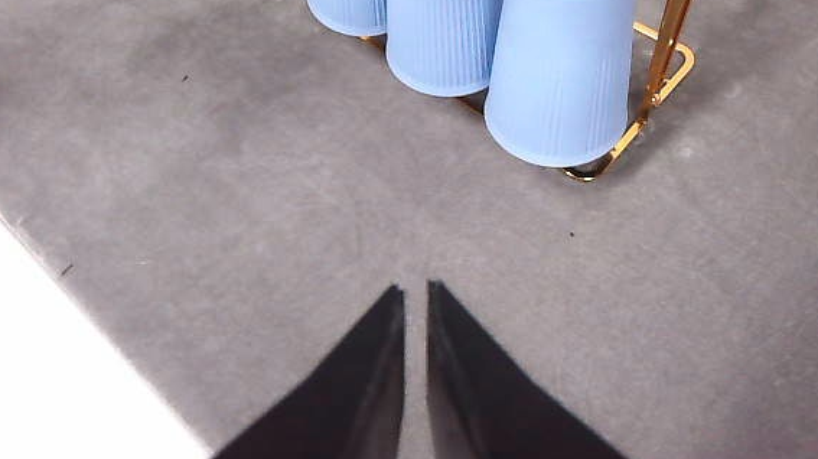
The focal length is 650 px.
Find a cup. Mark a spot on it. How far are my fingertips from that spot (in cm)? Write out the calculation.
Where the fingertips would meet: pixel (417, 305), depth ≈ 12.3 cm
Cup: pixel (556, 107), depth ≈ 32.3 cm
Forward = object depth - fingertip depth = 32.3 - 12.3 = 20.0 cm
Right of the fingertips ≈ 7.0 cm
Down from the fingertips ≈ -5.1 cm
Straight-line distance = sqrt(forward^2 + right^2 + down^2) = sqrt(20.0^2 + 7.0^2 + (-5.1)^2) = 21.8 cm
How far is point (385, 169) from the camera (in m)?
0.423
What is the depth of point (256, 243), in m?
0.404
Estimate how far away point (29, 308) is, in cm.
39.9
